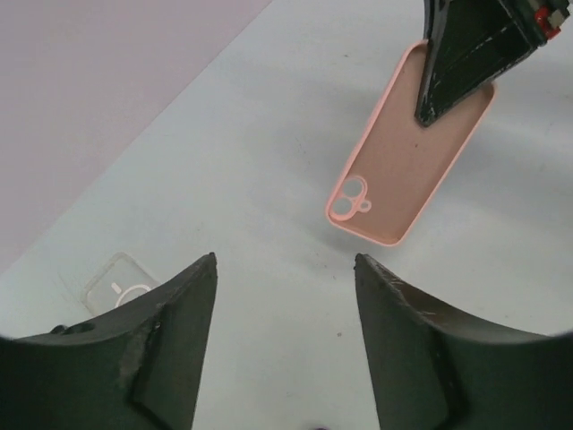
range to the point at <497, 287> (centimetres): 31.1
range to the point at <181, 78> (centimetres): 59.0
range to the point at <303, 56> (centimetres): 55.5
range to the point at <58, 26> (centimetres): 43.2
range to the point at <204, 153> (centimetres): 50.8
